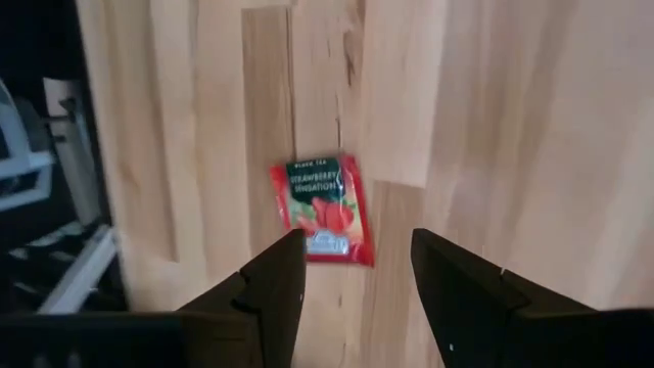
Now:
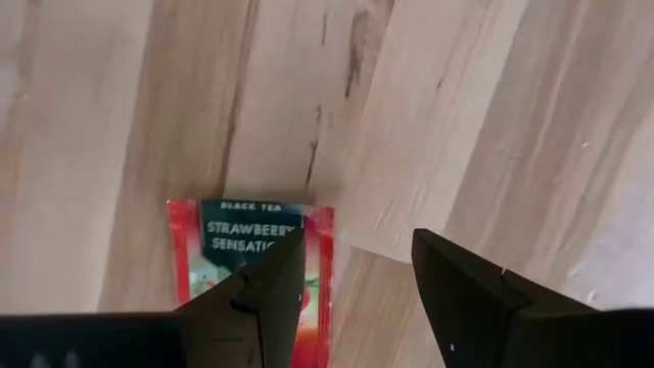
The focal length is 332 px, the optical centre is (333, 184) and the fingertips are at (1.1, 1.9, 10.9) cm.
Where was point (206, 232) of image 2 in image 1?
[291, 183]
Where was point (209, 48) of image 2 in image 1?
[273, 76]
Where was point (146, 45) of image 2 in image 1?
[244, 84]
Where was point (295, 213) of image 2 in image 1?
[335, 163]
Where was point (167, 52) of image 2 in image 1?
[254, 86]
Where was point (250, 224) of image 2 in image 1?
[312, 174]
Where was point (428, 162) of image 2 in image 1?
[407, 117]
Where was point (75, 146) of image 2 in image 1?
[223, 148]
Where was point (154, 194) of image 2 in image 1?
[262, 164]
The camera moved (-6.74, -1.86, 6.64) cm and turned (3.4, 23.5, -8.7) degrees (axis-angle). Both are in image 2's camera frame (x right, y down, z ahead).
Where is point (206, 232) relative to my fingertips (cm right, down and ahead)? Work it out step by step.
Match in image 1: (291, 183)
Lens distortion: small
Corrected for the turn = (291, 183) rotated by (-3.4, -23.5, 8.7) degrees = (135, 185)
Disparity in x = 135 − 206 = -71 px
Pixels from centre = 135 − 333 = -198 px
Depth = (focal length × move right − pixels from centre × move ahead) ÷ disparity = (332 × (-6.74) − (-198) × 6.64) ÷ (-71) = (-2237.68 − (-1314.72)) ÷ (-71) = -922.96 ÷ (-71) = 13.0 cm
Right of the camera = (x − centre x) × depth ÷ focal length = (206 − 333) × 13.0 ÷ 332 = -5.0 cm
Down from the camera = (y − centre y) × depth ÷ focal length = (232 − 184) × 13.0 ÷ 332 = 1.9 cm
Offset = (right, down, depth) − fingertips = (-5.0, 1.9, 13.0) − (1.1, 1.9, 10.9) = (-6.1, 0.0, 2.1) cm
Between the fingers? no
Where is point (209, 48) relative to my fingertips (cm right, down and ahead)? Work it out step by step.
Match in image 1: (273, 76)
Lens distortion: small
Corrected for the turn = (273, 76) rotated by (-3.4, -23.5, 8.7) degrees = (135, 61)
Disparity in x = 135 − 209 = -74 px
Pixels from centre = 135 − 333 = -198 px
Depth = (focal length × move right − pixels from centre × move ahead) ÷ disparity = (332 × (-6.74) − (-198) × 6.64) ÷ (-74) = (-2237.68 − (-1314.72)) ÷ (-74) = -922.96 ÷ (-74) = 12.5 cm
Right of the camera = (x − centre x) × depth ÷ focal length = (209 − 333) × 12.5 ÷ 332 = -4.7 cm
Down from the camera = (y − centre y) × depth ÷ focal length = (48 − 184) × 12.5 ÷ 332 = -5.1 cm
Offset = (right, down, depth) − fingertips = (-4.7, -5.1, 12.5) − (1.1, 1.9, 10.9) = (-5.8, -7.0, 1.6) cm
Between the fingers? no
